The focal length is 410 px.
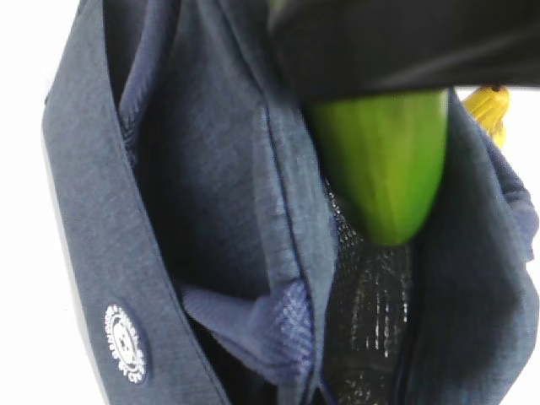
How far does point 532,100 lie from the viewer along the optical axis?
482 millimetres

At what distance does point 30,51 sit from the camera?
300 mm

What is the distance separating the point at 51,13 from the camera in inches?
12.38

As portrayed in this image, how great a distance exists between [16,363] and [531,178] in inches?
18.91

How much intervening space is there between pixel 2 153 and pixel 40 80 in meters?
0.059

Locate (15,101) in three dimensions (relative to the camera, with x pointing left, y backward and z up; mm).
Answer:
(174, -287, 60)

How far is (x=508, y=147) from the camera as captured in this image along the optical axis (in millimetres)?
447

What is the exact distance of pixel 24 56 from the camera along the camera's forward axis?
29.8cm

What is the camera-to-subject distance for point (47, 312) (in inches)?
10.03

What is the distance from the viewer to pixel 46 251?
10.45 inches

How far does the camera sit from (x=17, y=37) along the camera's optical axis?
30.1 centimetres

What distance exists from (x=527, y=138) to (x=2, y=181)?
49.3 centimetres

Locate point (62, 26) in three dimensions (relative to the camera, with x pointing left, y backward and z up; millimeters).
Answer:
(156, -315, 122)

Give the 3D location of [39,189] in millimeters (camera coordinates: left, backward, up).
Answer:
(152, -275, 0)

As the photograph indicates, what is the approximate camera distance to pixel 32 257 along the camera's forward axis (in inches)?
10.28

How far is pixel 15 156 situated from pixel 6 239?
5.5cm

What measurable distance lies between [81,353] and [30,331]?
0.106ft
